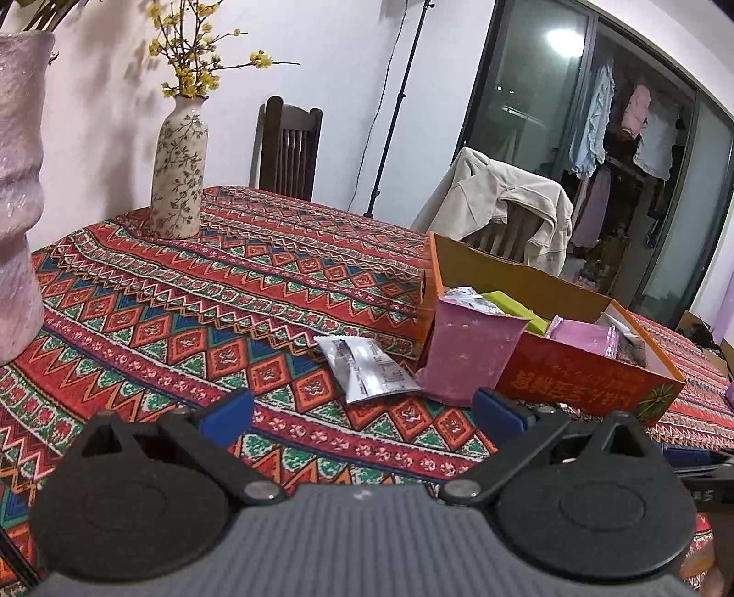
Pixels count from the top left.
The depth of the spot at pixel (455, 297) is 40.2 cm.
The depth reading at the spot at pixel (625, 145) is 216.6 cm.
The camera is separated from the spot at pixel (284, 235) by 50.6 cm.
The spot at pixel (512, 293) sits 47.6 cm from the camera.
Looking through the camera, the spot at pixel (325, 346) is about 27.6 cm away.
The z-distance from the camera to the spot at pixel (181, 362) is 23.2 cm.
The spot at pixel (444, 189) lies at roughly 120.7 cm from the camera.
